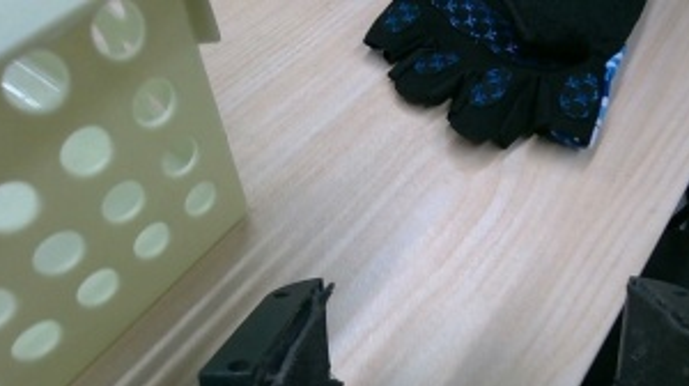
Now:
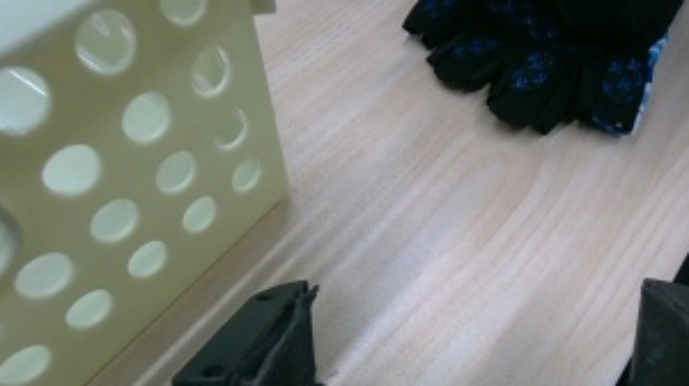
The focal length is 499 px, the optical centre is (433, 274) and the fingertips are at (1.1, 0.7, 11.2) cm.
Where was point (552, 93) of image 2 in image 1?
[510, 108]
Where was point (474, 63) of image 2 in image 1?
[434, 78]
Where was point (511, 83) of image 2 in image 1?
[470, 99]
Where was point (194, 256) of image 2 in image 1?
[149, 279]
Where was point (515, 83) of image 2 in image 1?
[474, 98]
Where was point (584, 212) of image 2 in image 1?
[543, 227]
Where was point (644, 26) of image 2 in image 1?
[601, 40]
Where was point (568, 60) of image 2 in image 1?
[526, 75]
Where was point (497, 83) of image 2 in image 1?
[457, 99]
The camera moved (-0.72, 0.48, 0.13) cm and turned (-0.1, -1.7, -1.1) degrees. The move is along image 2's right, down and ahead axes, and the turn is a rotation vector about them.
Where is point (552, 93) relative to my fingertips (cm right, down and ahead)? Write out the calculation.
In image 1: (510, 108)
Lens distortion: small
Corrected for the turn = (510, 108) rotated by (0.1, 1.7, 1.1) degrees = (528, 108)
Shift in x = 528 - 552 = -24 px
Pixels from centre = 528 - 433 = 95 px
Depth = (focal length * move right - pixels from centre * move ahead) / shift = (499 * (-0.72) - 95 * 0.13) / (-24) = (-359.28 - 12.35) / (-24) = -371.63 / (-24) = 15.5 cm
Right of the camera = (x - centre x) * depth / focal length = (552 - 433) * 15.5 / 499 = 3.7 cm
Down from the camera = (y - centre y) * depth / focal length = (93 - 274) * 15.5 / 499 = -5.6 cm
From the fingertips = (right, down, depth) - fingertips = (3.7, -5.6, 15.5) - (1.1, 0.7, 11.2) = (2.6, -6.3, 4.3) cm
Between the fingers? no
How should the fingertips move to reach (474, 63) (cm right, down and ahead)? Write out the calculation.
In image 1: (434, 78)
Lens distortion: small
Corrected for the turn = (434, 78) rotated by (0.1, 1.7, 1.1) degrees = (453, 77)
Shift in x = 453 - 474 = -21 px
Pixels from centre = 453 - 433 = 20 px
Depth = (focal length * move right - pixels from centre * move ahead) / shift = (499 * (-0.72) - 20 * 0.13) / (-21) = (-359.28 - 2.6) / (-21) = -361.88 / (-21) = 17.2 cm
Right of the camera = (x - centre x) * depth / focal length = (474 - 433) * 17.2 / 499 = 1.4 cm
Down from the camera = (y - centre y) * depth / focal length = (63 - 274) * 17.2 / 499 = -7.3 cm
From the fingertips = (right, down, depth) - fingertips = (1.4, -7.3, 17.2) - (1.1, 0.7, 11.2) = (0.3, -8.0, 6.0) cm
Between the fingers? no
